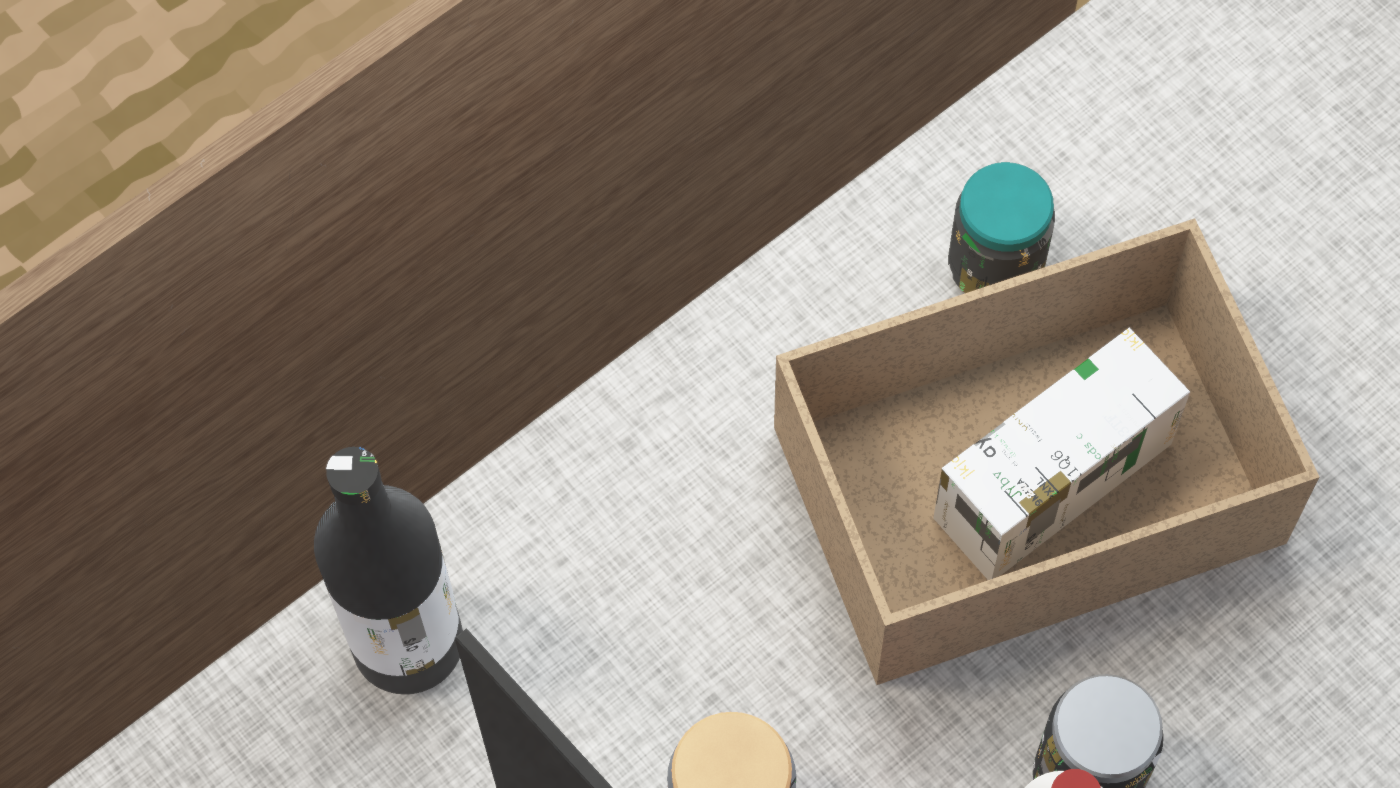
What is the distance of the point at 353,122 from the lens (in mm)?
1925

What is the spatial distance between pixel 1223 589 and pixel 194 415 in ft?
2.489

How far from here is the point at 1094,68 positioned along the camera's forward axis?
6.837ft

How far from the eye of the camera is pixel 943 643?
1860mm

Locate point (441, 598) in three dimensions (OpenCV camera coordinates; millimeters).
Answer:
(-164, 130, 1790)

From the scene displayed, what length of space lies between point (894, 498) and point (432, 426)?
589mm

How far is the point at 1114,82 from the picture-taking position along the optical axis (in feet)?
6.821

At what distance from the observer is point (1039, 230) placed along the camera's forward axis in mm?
1922

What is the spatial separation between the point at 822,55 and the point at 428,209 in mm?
444

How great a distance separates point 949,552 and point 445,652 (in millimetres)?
350

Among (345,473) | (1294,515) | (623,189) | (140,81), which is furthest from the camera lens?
(140,81)

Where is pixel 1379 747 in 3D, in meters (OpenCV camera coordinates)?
(0.450, 0.234, 1.870)

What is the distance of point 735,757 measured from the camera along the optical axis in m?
1.751

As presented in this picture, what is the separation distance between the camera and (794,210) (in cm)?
260.6

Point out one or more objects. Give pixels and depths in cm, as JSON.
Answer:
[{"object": "jar", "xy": [1000, 226], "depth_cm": 192.3}]

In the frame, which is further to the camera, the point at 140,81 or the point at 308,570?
the point at 140,81

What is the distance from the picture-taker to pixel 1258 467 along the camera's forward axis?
1915 mm

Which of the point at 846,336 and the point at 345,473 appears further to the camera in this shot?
the point at 846,336
